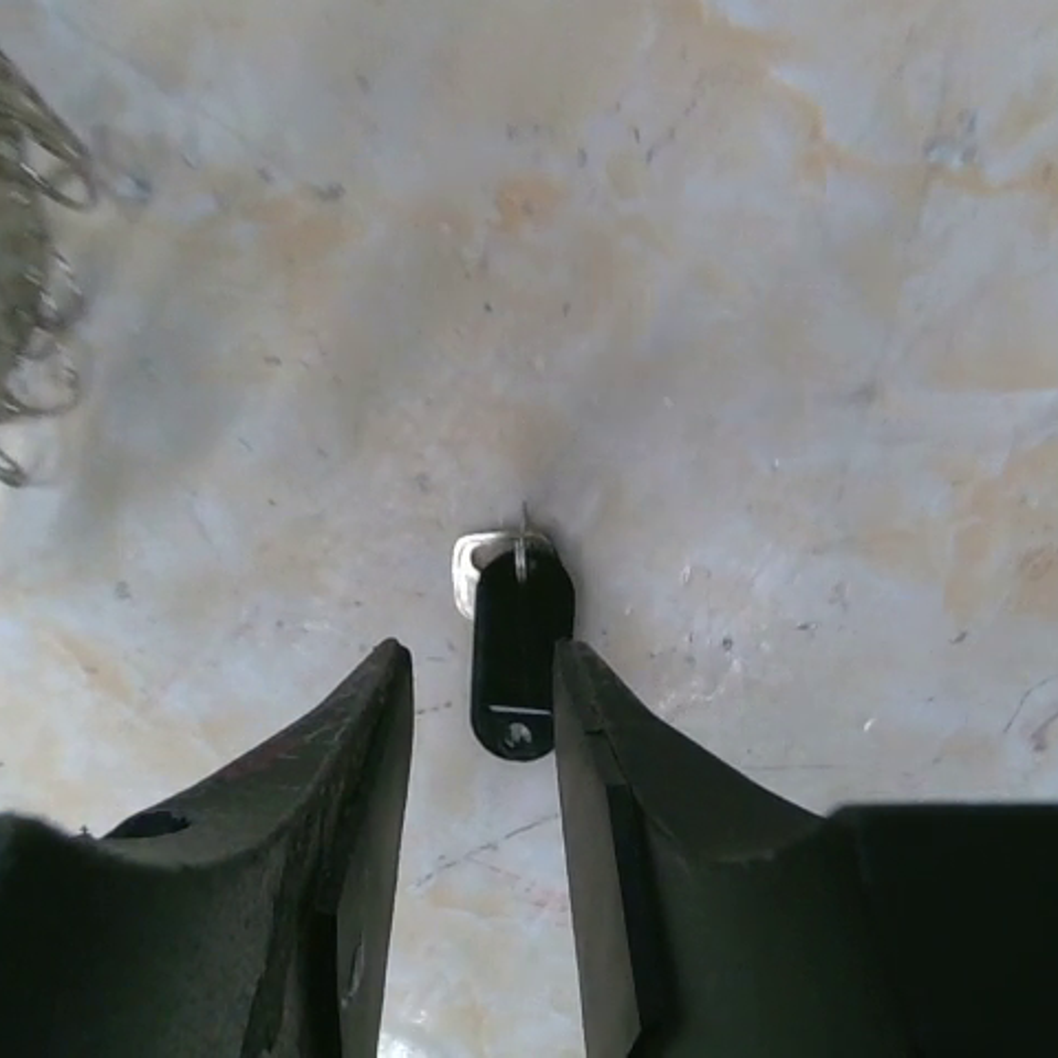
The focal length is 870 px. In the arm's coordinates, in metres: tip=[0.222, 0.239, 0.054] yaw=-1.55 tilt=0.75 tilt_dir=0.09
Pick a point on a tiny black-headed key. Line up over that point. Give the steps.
Tiny black-headed key: pixel (525, 585)
Going straight down, the gripper lands at: (502, 608)
Offset right in the image ≈ 0.005 m
Offset up in the image ≈ 0.006 m
Image right, in the arm's axes = (cos(yaw), sin(yaw)) = (cos(-1.55), sin(-1.55)) = (0.021, -1.000)
Image up, in the arm's axes = (-sin(yaw), cos(yaw)) = (1.000, 0.021)
Move = offset right * image right + offset up * image up = 0.005 * (0.021, -1.000) + 0.006 * (1.000, 0.021) = (0.006, -0.005) m
Target = tip + move = (0.222, 0.239) + (0.006, -0.005) = (0.228, 0.234) m
Length of the move = sqrt(0.006^2 + (-0.005)^2) = 0.008 m
Lined up already (within 0.02 m)? 0.008 < 0.02, so yes
